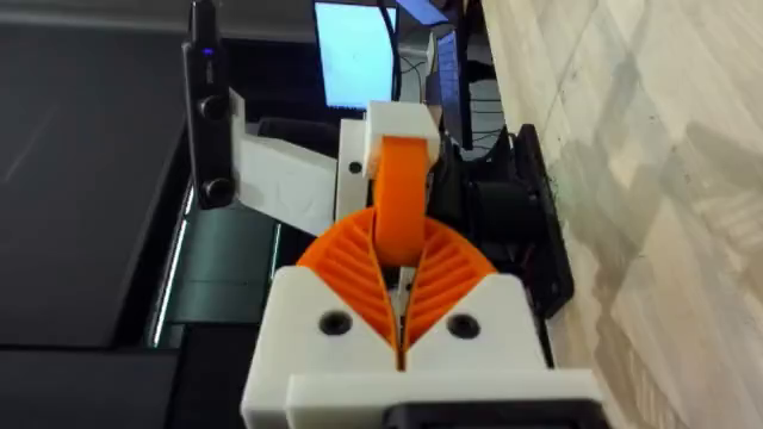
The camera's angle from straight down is 88°.
